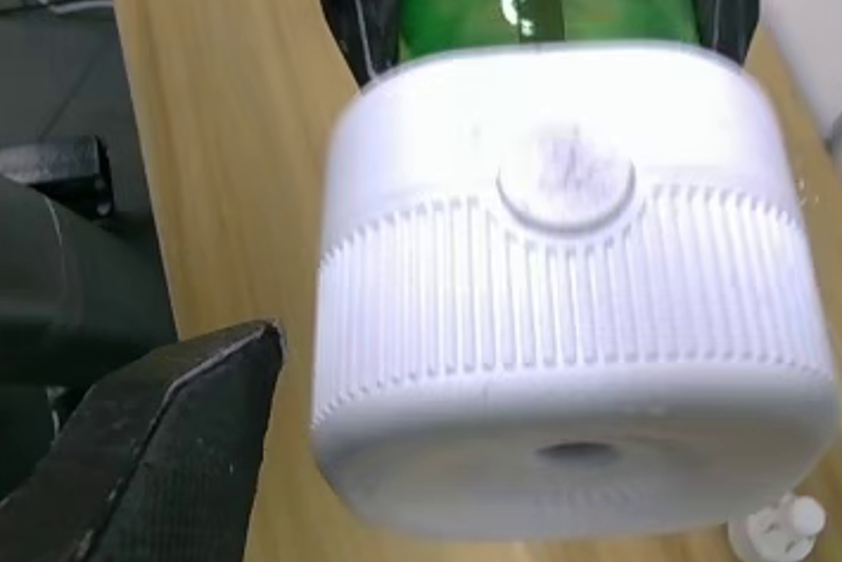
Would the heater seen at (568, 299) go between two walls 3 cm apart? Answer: no
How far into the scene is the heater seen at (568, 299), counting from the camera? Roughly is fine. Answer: Looks like 3 in.
